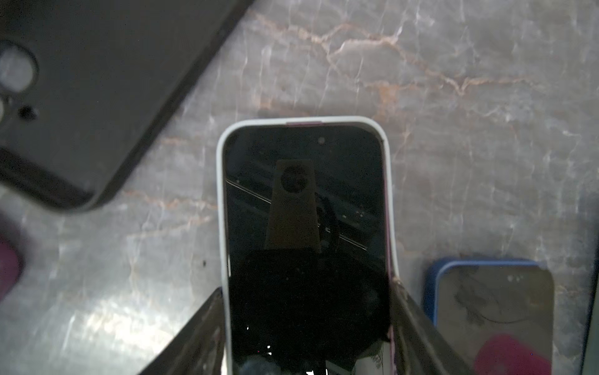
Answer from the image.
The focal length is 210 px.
<question>Is the white case @ column 221, row 195 further away from the camera than pixel column 504, row 97? Yes or no?</question>
<answer>no</answer>
<question>Does the camera see pixel column 418, row 271 from a shorter distance than pixel column 214, row 304? Yes or no?</question>
<answer>no</answer>
<question>Between the white case @ column 221, row 195 and the phone @ column 306, row 211, what's the distance?</question>
<answer>3.8cm</answer>
<question>Quick one: depth of the phone @ column 306, row 211?</question>
<answer>9.5cm</answer>
<question>Where along the depth axis is pixel column 255, row 198, counting from the camera?</question>
<answer>9.3cm</answer>
